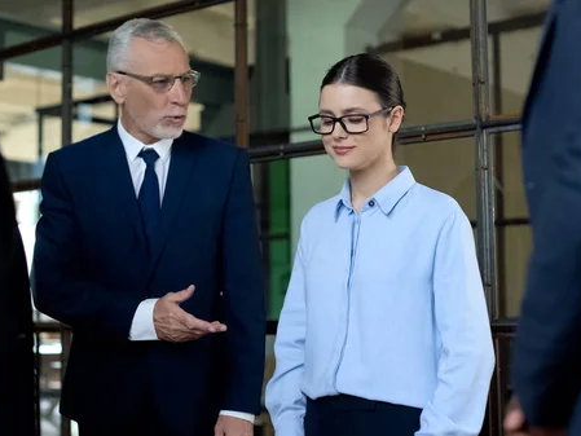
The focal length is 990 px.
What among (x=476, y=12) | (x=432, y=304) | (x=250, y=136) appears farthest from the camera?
(x=250, y=136)

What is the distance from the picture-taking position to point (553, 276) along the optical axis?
111 cm

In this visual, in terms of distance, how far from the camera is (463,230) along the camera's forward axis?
6.95ft

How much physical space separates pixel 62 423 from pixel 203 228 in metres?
2.06

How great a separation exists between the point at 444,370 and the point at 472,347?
0.24 ft

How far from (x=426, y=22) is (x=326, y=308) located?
53.8 inches

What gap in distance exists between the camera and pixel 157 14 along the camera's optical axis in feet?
12.4

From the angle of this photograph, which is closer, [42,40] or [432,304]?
[432,304]

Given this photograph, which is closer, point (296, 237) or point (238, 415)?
point (238, 415)

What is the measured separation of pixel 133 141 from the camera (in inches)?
95.8

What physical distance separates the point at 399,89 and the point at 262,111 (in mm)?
1375

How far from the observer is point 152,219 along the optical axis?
236 centimetres

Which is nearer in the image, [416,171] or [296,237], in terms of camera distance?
[416,171]

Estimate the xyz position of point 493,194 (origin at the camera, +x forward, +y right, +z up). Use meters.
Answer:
(2.76, 0.56, 0.06)

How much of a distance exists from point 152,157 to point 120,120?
15 cm

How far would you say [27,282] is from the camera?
1375mm

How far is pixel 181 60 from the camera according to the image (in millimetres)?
2426

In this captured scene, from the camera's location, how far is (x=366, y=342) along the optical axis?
212cm

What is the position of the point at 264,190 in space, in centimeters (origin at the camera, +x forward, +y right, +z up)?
(413, -11, 11)

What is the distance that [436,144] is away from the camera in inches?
116

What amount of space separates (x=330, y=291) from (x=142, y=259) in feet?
1.51

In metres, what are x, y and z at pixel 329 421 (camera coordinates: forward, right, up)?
(2.10, 0.08, -0.43)

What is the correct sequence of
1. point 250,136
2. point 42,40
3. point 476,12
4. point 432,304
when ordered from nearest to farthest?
point 432,304 → point 476,12 → point 250,136 → point 42,40
